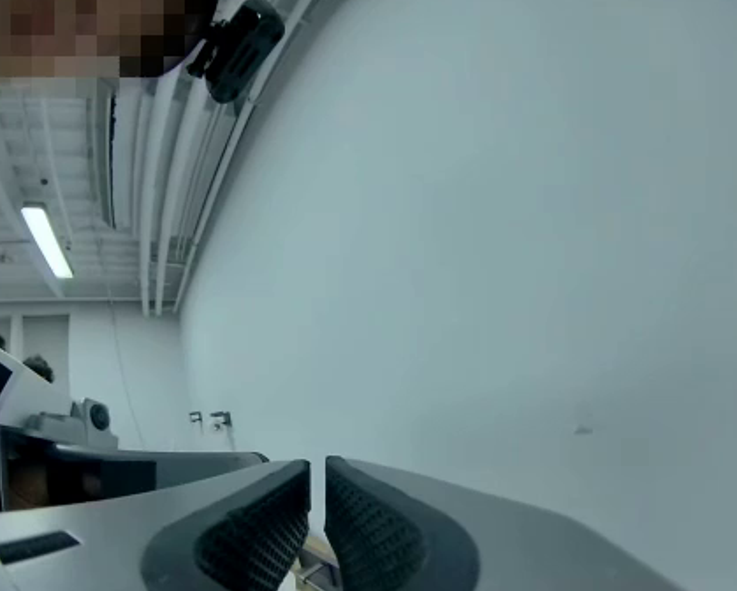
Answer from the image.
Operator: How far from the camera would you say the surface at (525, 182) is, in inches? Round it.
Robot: It's roughly 16 inches from the lens.
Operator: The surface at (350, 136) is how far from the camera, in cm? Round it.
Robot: About 73 centimeters.
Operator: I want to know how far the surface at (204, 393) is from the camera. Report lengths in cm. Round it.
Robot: 191 centimeters.
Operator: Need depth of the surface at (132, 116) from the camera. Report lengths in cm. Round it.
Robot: Estimated at 100 centimeters.
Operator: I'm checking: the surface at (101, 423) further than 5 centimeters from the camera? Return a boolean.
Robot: True
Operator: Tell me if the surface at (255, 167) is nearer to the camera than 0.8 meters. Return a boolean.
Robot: False
